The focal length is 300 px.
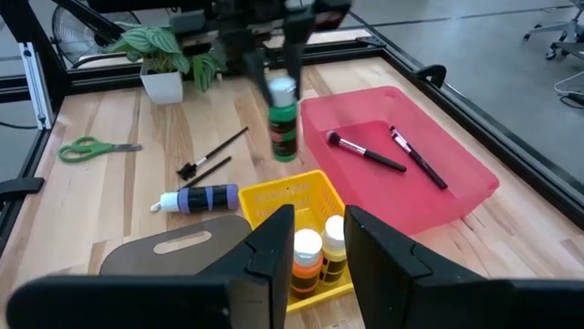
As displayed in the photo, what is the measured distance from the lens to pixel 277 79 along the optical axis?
1.023 feet

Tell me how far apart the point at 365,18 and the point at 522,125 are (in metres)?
2.220

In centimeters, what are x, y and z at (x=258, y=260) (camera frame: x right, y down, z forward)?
(-0.7, 2.1, 6.5)

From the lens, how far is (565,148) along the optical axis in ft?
6.449

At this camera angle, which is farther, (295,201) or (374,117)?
(374,117)

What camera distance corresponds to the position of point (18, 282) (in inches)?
12.99

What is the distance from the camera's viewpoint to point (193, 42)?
0.293 meters

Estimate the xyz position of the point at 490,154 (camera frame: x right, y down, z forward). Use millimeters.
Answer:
(342, -18, 509)

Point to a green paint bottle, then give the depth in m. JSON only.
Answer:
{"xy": [284, 119], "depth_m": 0.316}

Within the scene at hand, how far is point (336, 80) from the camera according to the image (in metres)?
0.676

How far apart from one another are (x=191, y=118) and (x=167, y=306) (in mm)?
562

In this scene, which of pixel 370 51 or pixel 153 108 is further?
pixel 370 51

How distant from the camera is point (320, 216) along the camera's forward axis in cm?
39.6

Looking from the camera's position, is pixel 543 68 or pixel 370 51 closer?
pixel 370 51

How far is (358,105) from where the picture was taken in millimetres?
535

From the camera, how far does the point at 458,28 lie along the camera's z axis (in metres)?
3.399

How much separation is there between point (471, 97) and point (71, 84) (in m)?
2.632

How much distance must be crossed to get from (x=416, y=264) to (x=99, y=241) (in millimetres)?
415
